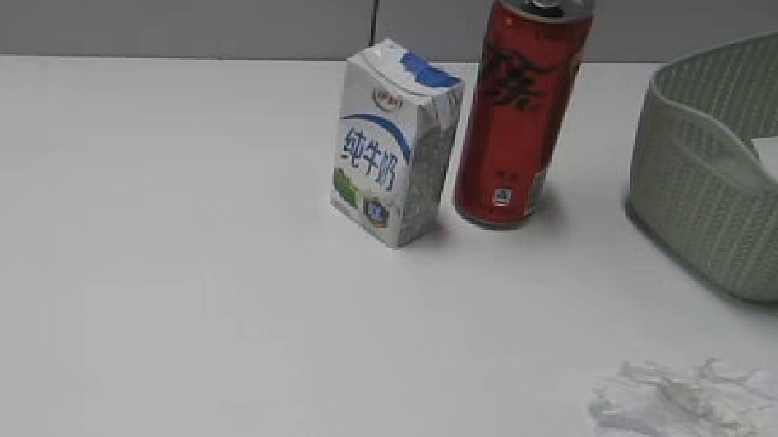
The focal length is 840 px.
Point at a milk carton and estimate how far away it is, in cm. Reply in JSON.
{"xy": [394, 141], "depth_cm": 46.4}
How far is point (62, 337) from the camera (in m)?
0.452
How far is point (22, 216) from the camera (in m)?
0.523
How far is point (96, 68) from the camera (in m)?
0.657
